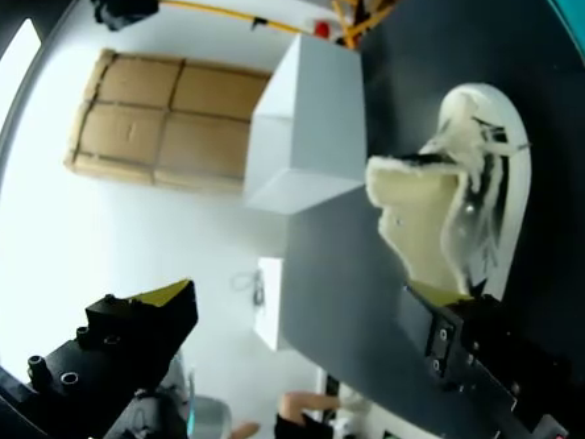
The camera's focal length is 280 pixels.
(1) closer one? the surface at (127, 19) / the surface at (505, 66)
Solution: surface at (505, 66)
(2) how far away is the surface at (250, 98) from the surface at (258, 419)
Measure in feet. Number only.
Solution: 6.8
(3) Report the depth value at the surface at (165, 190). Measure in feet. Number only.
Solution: 4.8
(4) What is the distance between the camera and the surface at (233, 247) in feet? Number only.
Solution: 5.1
